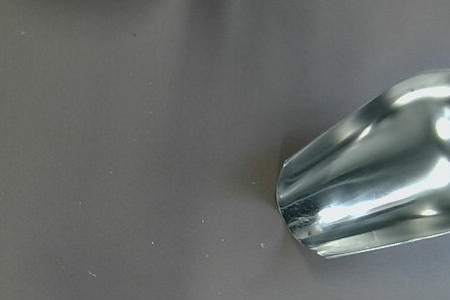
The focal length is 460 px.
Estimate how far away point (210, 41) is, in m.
0.317
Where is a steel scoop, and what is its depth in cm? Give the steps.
Pixel: (400, 160)
Opposite edges: (378, 95), (447, 233)
Size in the image = √((447 − 378)² + (233 − 95)²) = 154 px
True size ≈ 9.7 cm
Depth = focal length × true size / size in the image = 460 × 9.7 / 154 = 29.0 cm
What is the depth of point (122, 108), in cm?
31.8
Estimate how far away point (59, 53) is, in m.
0.319
